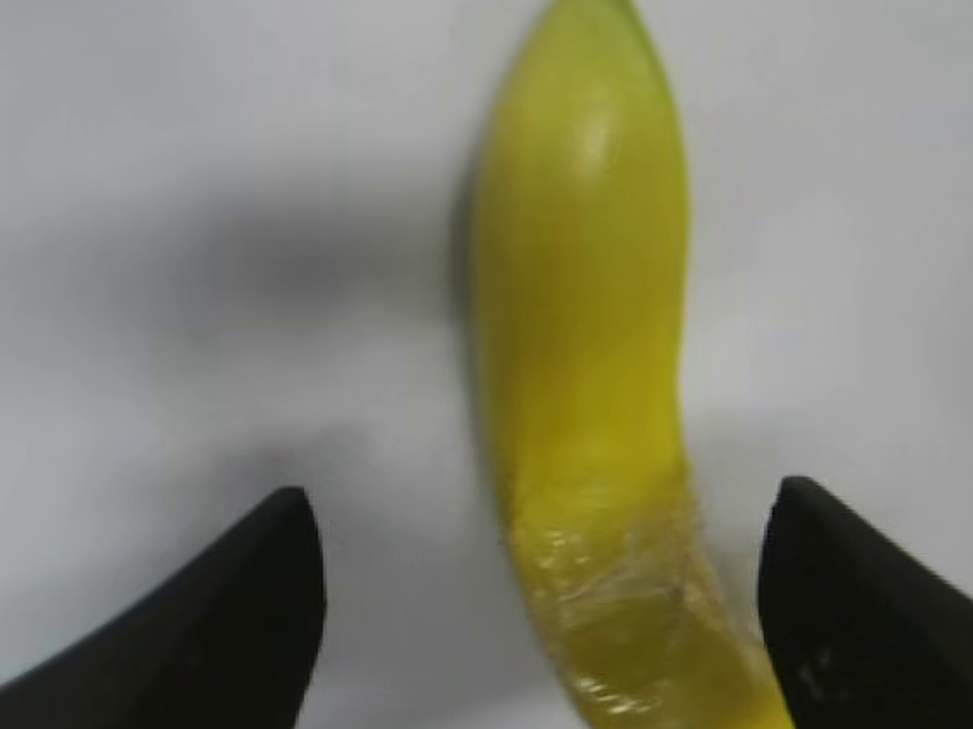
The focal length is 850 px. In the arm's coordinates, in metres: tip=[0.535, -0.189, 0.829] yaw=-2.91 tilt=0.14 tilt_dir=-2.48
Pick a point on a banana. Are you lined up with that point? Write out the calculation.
Banana: pixel (597, 460)
Where the gripper would land: (536, 506)
Gap right in the image ≈ 0.010 m
Gap up in the image ≈ 0.007 m
Image right, in the arm's axes = (cos(yaw), sin(yaw)) = (cos(-2.91), sin(-2.91)) = (-0.973, -0.230)
Image up, in the arm's axes = (-sin(yaw), cos(yaw)) = (0.230, -0.973)
Move = gap right * image right + gap up * image up = 0.010 * (-0.973, -0.230) + 0.007 * (0.230, -0.973) = (-0.008, -0.009) m
New position = tip + move = (0.535, -0.189) + (-0.008, -0.009) = (0.527, -0.198) m
Length of the move = sqrt((-0.008)^2 + (-0.009)^2) = 0.012 m
Lined up (within 0.02 m)? 0.012 < 0.02, so yes
